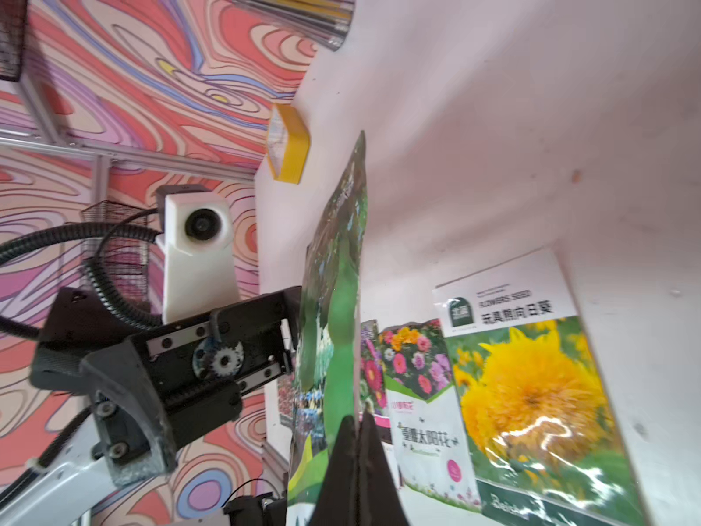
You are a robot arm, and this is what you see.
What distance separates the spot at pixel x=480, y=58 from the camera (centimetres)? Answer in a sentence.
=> It's roughly 25 centimeters from the lens.
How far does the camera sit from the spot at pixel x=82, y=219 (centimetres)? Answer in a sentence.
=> It's roughly 73 centimeters from the lens.
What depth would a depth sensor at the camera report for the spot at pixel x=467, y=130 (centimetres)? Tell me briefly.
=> Maybe 26 centimeters.
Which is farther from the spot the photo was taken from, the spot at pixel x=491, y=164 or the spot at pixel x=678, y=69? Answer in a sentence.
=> The spot at pixel x=491, y=164 is the more distant one.
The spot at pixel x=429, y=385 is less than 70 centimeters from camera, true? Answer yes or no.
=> yes
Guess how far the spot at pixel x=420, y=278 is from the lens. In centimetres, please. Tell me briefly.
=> About 31 centimeters from the camera.
